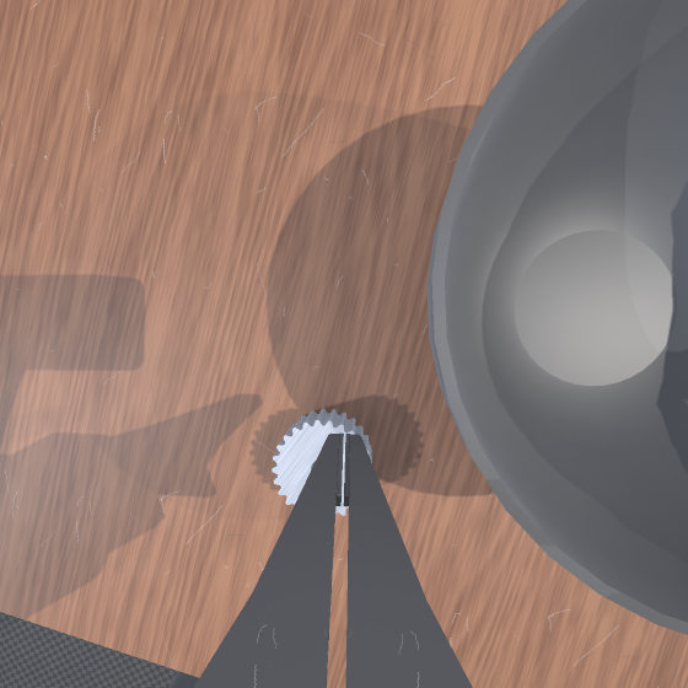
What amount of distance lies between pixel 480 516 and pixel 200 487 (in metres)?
0.14

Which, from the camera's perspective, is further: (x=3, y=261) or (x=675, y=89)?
(x=3, y=261)

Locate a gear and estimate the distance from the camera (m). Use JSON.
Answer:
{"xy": [307, 449], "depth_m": 0.137}

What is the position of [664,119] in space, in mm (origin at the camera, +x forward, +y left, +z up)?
(116, -117, 82)

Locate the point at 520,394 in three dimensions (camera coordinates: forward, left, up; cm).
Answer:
(13.9, -7.8, -2.2)

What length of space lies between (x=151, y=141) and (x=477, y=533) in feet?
0.82

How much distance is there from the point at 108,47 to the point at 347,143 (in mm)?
127

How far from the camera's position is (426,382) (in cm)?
15.2

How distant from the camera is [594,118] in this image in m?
0.11

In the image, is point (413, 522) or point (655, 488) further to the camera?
point (413, 522)

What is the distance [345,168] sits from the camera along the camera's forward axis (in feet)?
0.49

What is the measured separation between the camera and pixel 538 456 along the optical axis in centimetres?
12.2

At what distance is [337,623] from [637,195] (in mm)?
243

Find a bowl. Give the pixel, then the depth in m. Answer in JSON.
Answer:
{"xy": [579, 297], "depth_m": 0.143}

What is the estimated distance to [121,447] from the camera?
163 millimetres

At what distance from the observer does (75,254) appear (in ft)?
0.53

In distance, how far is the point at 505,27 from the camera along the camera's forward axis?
0.471 ft

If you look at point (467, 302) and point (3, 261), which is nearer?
point (467, 302)

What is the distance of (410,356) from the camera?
152 millimetres
